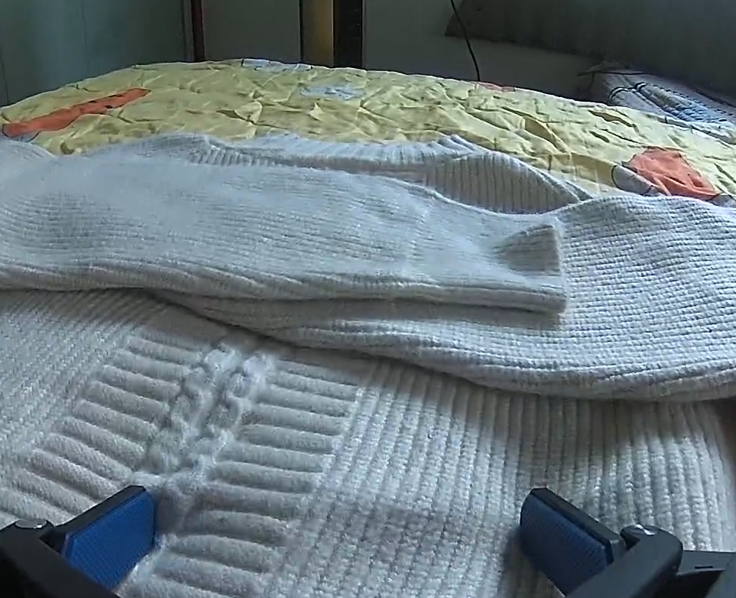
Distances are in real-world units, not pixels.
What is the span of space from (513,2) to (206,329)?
1.404 m

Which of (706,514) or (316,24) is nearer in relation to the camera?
(706,514)

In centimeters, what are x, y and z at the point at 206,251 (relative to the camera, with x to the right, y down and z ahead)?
(-6.4, -1.9, 22.0)

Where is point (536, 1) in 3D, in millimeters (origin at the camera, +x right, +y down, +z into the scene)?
(433, -771, 1278)

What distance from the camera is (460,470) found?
0.500 ft

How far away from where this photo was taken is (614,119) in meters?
0.618

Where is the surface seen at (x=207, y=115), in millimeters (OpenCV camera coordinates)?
(-151, -178, 511)

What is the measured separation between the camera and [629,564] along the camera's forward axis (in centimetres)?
7.4

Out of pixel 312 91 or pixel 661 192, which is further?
pixel 312 91

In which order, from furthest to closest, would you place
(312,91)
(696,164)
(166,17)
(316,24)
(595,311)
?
(166,17), (316,24), (312,91), (696,164), (595,311)

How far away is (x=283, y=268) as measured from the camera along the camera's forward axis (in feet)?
0.699

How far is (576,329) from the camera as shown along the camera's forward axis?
0.194m

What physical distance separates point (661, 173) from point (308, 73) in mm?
473

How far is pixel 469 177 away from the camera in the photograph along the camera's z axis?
0.327 metres

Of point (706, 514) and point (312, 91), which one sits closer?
point (706, 514)

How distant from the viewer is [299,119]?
491 millimetres

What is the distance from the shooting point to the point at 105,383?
0.575 ft

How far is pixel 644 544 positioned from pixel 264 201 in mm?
224

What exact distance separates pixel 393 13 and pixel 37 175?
129.0cm

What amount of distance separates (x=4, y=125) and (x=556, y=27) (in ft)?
4.224

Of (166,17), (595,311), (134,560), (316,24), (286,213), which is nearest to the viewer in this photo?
(134,560)

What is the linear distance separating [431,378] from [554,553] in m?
0.083

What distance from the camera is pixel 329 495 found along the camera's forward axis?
0.464 ft
